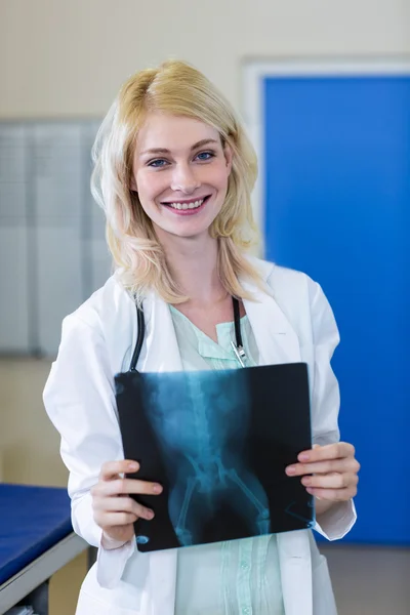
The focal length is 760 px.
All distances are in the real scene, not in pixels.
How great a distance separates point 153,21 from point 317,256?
1.23 meters

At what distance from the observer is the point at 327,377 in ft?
3.77

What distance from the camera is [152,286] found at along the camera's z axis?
113cm

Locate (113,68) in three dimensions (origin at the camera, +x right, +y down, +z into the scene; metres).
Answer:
(-0.40, -1.03, 3.27)

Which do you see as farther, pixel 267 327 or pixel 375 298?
pixel 375 298

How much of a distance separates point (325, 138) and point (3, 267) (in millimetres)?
1507

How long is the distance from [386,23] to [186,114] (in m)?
2.44

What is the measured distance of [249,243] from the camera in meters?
1.28

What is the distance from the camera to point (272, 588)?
1.08 metres

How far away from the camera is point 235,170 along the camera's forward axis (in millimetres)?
1198

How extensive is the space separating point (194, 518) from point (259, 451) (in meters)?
0.13

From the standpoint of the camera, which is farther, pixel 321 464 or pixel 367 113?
pixel 367 113

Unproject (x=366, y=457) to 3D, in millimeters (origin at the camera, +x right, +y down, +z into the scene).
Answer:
(703, 654, 3307)

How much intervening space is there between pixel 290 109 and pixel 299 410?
2.47 meters

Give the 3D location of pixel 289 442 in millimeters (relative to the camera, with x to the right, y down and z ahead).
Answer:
(114, 182, 1023)

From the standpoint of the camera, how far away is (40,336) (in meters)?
3.35

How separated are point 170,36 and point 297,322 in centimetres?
241

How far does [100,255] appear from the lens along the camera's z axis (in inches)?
130

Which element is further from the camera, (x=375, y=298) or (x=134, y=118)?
(x=375, y=298)

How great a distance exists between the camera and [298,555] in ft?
3.54

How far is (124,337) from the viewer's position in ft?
3.54
